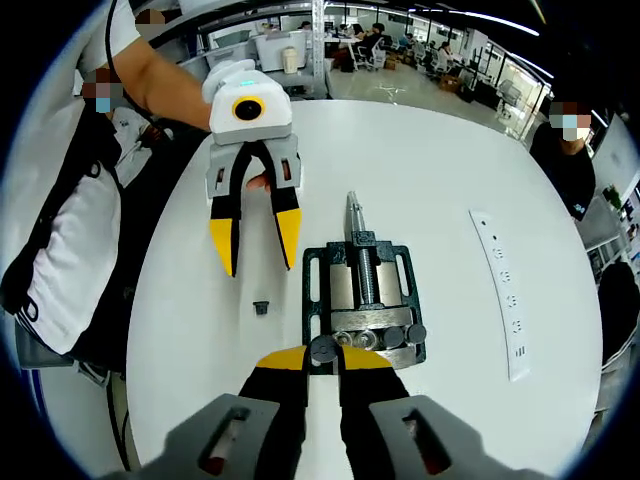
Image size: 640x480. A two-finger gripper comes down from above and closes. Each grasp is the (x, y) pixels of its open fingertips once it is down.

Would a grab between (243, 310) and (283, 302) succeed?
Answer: Yes

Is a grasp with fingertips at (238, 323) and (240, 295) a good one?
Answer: No

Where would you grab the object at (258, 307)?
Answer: [[262, 323], [263, 295]]

